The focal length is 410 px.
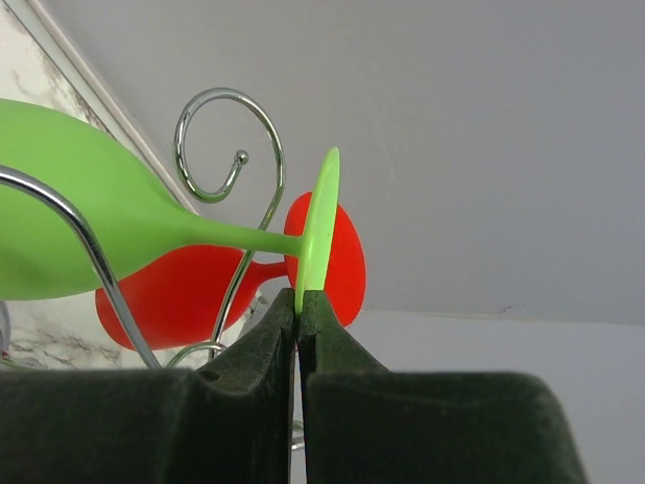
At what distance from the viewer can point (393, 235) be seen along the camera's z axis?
52.0 centimetres

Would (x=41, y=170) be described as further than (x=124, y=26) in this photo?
No

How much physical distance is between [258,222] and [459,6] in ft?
1.206

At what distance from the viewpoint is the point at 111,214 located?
0.141 meters

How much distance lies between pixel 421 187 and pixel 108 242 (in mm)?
365

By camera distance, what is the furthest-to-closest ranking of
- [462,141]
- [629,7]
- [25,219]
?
[462,141], [629,7], [25,219]

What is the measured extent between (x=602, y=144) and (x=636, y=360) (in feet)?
0.906

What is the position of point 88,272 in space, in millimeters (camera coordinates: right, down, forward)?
(-85, 11, 147)

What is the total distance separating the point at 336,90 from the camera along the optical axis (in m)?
0.395

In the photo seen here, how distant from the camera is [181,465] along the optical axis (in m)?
0.030

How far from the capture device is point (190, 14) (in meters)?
0.381

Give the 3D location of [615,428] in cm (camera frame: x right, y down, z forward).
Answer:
(31.3, 19.9, 43.5)

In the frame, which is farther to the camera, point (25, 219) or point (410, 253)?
point (410, 253)

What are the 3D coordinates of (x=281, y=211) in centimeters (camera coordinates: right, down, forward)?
(-5.5, -4.1, 54.9)

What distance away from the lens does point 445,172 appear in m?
0.428

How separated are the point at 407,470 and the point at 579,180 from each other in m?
0.436

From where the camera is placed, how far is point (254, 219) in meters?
0.579

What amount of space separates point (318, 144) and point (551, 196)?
0.244m

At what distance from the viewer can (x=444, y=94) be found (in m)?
0.367

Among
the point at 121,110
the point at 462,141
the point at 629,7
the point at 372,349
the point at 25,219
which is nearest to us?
the point at 25,219

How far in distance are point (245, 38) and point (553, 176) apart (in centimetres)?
32.1

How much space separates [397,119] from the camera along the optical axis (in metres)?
0.400
